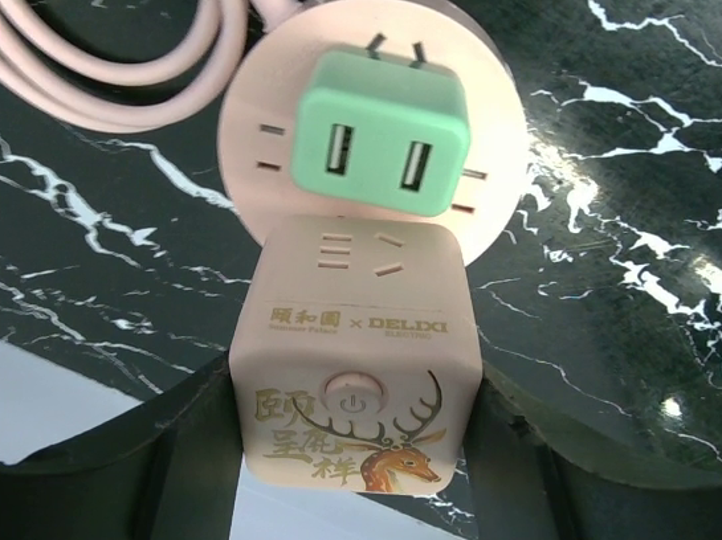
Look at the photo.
<question>Find which of the round pink disc and the pink cube lies farther from the camera. Reply in plain English.</question>
<answer>The round pink disc is the farther one.</answer>
<question>Would the green adapter go between two walls 6 cm apart? (yes/no)</question>
<answer>Yes.</answer>
<question>I'd like the distance from the camera to the green adapter. Measure in centimetres. A rough figure will do. Reply in plain English.</question>
<answer>It's roughly 12 cm from the lens.</answer>
